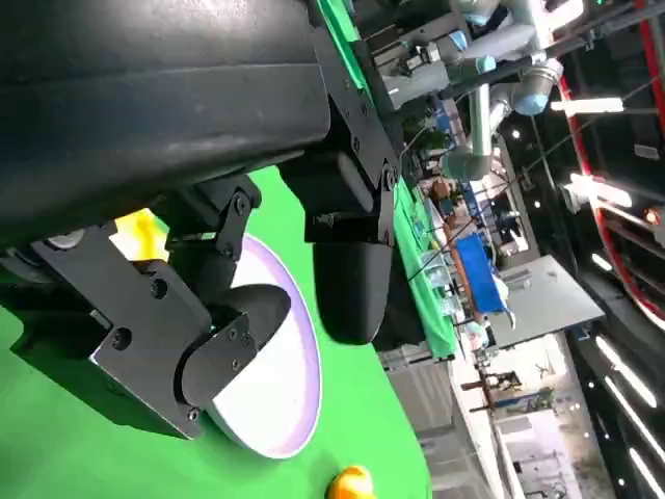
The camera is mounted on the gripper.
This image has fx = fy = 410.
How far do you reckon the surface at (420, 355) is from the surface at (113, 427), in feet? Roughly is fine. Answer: about 3ft
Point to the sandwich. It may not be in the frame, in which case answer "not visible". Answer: not visible
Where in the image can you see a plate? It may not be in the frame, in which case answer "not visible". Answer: (282, 406)
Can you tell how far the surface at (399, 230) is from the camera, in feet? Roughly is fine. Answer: about 4ft
